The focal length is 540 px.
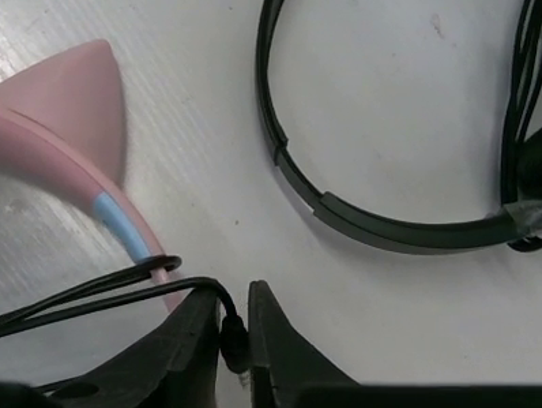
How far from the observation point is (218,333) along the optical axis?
14.3 cm

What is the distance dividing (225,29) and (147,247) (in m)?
0.089

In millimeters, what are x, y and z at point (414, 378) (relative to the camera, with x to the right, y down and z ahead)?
(54, 65, 198)

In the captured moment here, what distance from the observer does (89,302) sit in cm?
17.5

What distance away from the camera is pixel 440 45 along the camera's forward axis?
218mm

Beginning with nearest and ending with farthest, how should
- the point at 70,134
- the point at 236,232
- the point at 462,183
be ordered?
the point at 70,134 → the point at 236,232 → the point at 462,183

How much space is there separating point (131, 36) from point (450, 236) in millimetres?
129

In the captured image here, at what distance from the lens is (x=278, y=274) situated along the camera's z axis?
0.629 ft

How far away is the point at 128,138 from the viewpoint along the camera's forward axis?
0.186m

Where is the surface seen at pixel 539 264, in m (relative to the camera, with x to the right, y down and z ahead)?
(0.108, 0.024, 0.216)

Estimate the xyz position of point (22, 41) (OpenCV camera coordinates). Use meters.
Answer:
(-0.086, -0.056, 0.182)

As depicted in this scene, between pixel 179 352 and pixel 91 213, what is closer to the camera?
pixel 179 352

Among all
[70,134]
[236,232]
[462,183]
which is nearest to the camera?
[70,134]

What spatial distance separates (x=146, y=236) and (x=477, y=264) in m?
0.129

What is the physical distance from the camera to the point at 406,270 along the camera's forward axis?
0.666 feet

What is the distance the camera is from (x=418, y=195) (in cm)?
20.7

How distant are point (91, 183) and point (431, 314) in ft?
0.432

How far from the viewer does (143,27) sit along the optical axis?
0.192 metres

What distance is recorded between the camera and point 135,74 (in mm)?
189

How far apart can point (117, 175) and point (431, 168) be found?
0.387 ft

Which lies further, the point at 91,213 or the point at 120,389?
the point at 91,213

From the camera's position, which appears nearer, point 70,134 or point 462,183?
point 70,134

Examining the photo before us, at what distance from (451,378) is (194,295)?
0.400 ft
